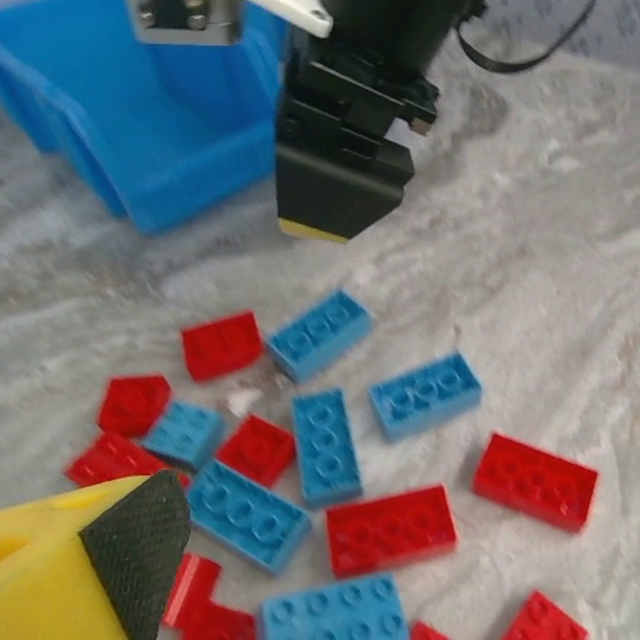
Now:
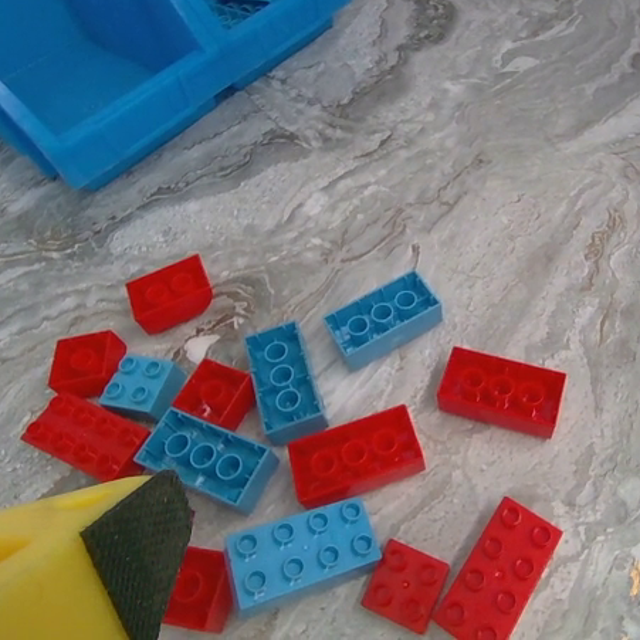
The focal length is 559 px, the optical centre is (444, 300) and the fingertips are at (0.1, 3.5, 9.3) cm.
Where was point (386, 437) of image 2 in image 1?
[421, 515]
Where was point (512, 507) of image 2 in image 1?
[541, 601]
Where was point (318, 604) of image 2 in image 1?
out of view
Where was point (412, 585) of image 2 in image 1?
out of view
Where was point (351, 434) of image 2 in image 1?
[387, 508]
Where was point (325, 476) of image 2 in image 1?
[359, 547]
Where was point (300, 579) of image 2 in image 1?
out of view
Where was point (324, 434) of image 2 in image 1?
[361, 505]
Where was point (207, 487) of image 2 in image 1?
[242, 545]
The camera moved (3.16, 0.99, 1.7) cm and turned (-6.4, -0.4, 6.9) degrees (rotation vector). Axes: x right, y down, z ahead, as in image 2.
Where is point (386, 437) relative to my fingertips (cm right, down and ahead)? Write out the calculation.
In image 1: (421, 515)
Lens distortion: small
With the camera's turn undone = (421, 515) rotated by (6.4, 0.4, -6.9) degrees = (447, 447)
Disparity in x = 447 − 386 = 61 px
Pixels from centre = 447 − 444 = 3 px
Depth = (focal length × move right − pixels from centre × move ahead) / disparity = (559 × 3.16 − 3 × 1.7) / 61 = (1766.44 − 5.1) / 61 = 1761.34 / 61 = 28.9 cm
Right of the camera = (x − centre x) × depth / focal length = (386 − 444) × 28.9 / 559 = -3.0 cm
Down from the camera = (y − centre y) × depth / focal length = (437 − 300) × 28.9 / 559 = 7.1 cm
From the fingertips = (right, down, depth) − fingertips = (-3.0, 7.1, 28.9) − (0.1, 3.5, 9.3) = (-3.1, 3.6, 19.6) cm
Would the fingertips close on that exact spot? no
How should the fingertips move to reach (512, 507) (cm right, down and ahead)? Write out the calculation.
In image 1: (541, 601)
Lens distortion: small
With the camera's turn undone = (541, 601) rotated by (6.4, 0.4, -6.9) degrees = (570, 512)
Disparity in x = 570 − 512 = 58 px
Pixels from centre = 570 − 444 = 126 px
Depth = (focal length × move right − pixels from centre × move ahead) / disparity = (559 × 3.16 − 126 × 1.7) / 58 = (1766.44 − 214.2) / 58 = 1552.24 / 58 = 26.8 cm
Right of the camera = (x − centre x) × depth / focal length = (512 − 444) × 26.8 / 559 = 3.3 cm
Down from the camera = (y − centre y) × depth / focal length = (507 − 300) × 26.8 / 559 = 9.9 cm
From the fingertips = (right, down, depth) − fingertips = (3.3, 9.9, 26.8) − (0.1, 3.5, 9.3) = (3.2, 6.4, 17.5) cm
Would the fingertips close on that exact spot? no
